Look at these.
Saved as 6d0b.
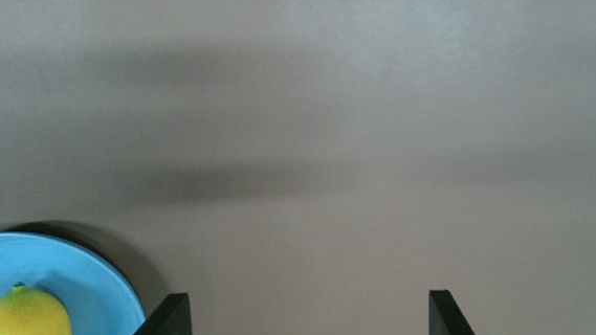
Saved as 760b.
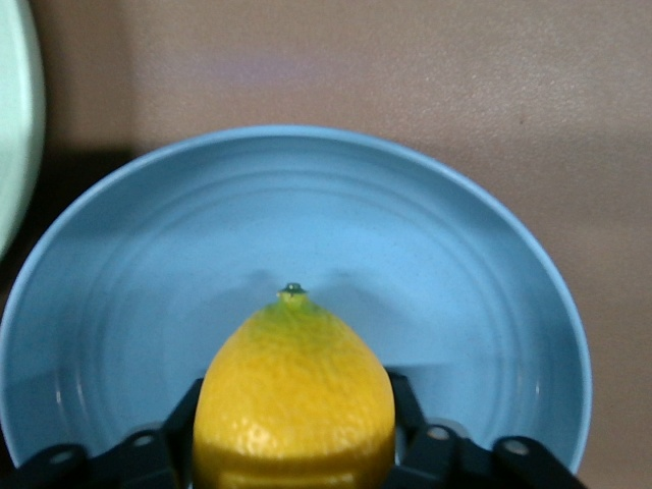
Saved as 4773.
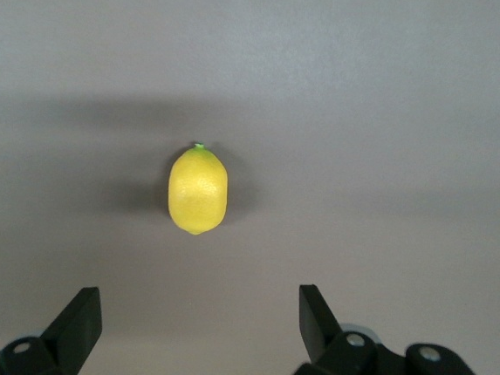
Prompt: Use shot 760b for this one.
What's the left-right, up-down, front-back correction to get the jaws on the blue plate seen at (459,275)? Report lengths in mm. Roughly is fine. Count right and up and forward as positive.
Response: +55, +53, -25

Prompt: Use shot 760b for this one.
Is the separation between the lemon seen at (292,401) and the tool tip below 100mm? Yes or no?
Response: yes

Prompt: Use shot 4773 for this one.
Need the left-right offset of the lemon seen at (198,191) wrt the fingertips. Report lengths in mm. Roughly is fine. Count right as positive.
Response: -11

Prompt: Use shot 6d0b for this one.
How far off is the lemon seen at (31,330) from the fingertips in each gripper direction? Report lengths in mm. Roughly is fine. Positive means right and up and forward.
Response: -225, -98, +140

